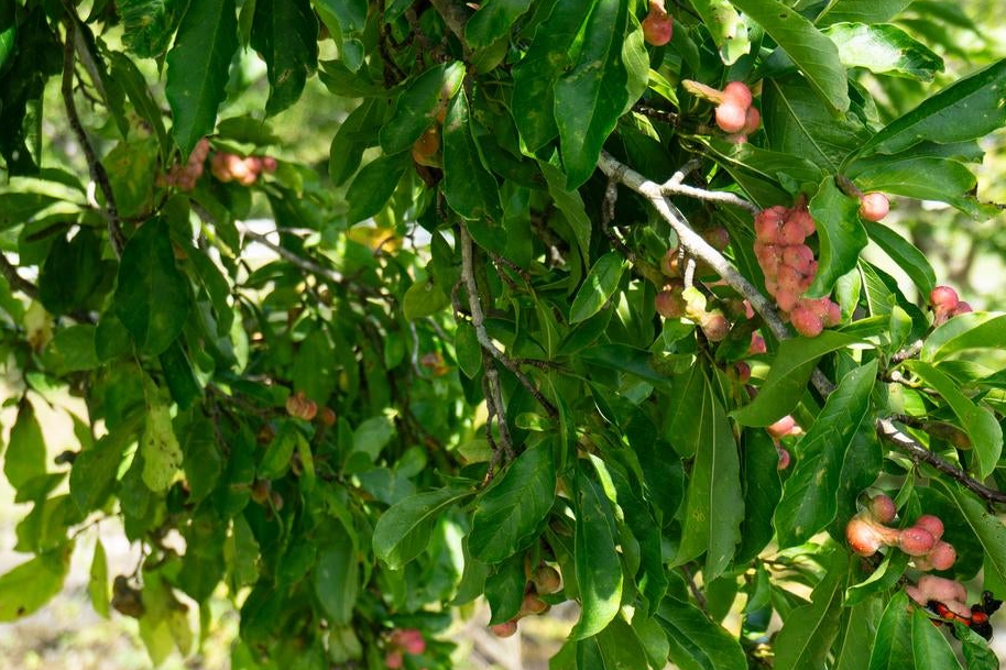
[request] From where the camera stands, is the pink fruit cluster at x=791, y=266 or the thin twig at x=483, y=342 closer?
[reply] pink fruit cluster
[request] How far is the pink fruit cluster at x=791, y=266 away from the thin twig at x=483, y=342 in m? A rough figure will do.
[reply] 0.3
[request] Say the depth of the glossy green leaf at x=204, y=51. (in m) A rough figure will do.
[reply] 1.3
